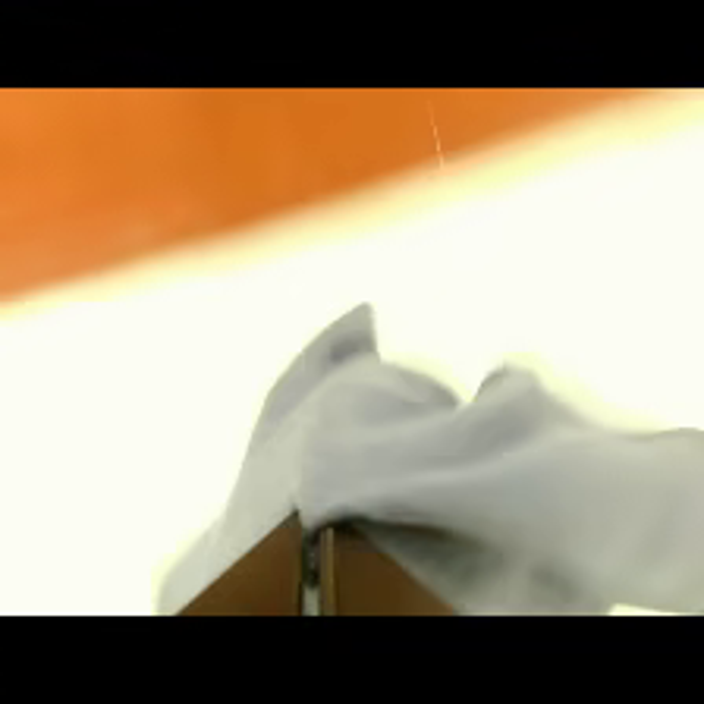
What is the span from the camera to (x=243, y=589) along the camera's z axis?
141 mm
